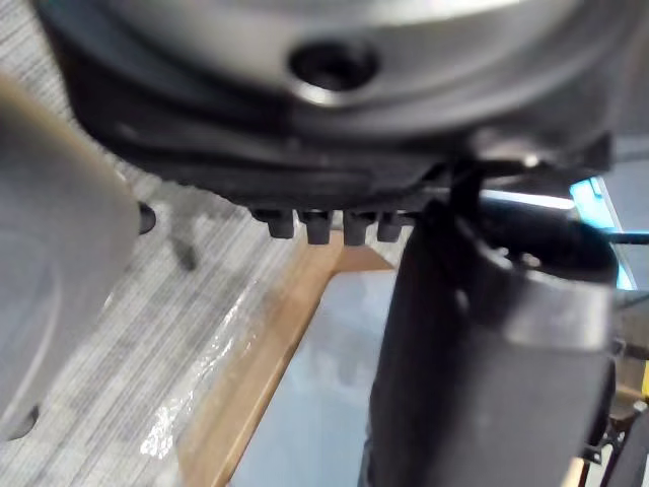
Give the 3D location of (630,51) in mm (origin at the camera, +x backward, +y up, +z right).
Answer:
(-37, 27, 38)

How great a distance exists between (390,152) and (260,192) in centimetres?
3.2

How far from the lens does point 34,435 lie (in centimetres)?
53.9

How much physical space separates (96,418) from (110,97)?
0.773m

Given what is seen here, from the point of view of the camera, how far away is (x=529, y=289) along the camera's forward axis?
4.0 centimetres

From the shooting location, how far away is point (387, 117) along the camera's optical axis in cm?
4.3

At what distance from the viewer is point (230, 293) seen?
0.707 meters

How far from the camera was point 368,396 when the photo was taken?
1.153 feet

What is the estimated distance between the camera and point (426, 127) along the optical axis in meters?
0.044

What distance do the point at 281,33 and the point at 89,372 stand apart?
750mm

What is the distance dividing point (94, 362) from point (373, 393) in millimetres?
710

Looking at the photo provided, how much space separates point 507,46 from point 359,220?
8.6cm

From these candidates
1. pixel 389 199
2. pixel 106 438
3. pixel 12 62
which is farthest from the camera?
pixel 106 438

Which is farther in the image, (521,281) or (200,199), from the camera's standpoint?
(200,199)

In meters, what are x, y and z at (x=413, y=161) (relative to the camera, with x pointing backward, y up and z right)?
(-0.049, 0.016, 0.012)

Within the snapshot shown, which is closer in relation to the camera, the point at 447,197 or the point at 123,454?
the point at 447,197

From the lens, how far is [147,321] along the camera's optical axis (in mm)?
618

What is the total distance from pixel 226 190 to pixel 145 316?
2.194 feet

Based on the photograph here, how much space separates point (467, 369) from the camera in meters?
0.045

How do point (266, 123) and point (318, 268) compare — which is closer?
point (266, 123)

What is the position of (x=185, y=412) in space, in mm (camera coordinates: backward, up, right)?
(-682, -338, -343)

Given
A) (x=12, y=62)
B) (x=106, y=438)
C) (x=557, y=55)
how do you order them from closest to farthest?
1. (x=557, y=55)
2. (x=12, y=62)
3. (x=106, y=438)

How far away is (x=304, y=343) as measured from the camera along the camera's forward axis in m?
0.520
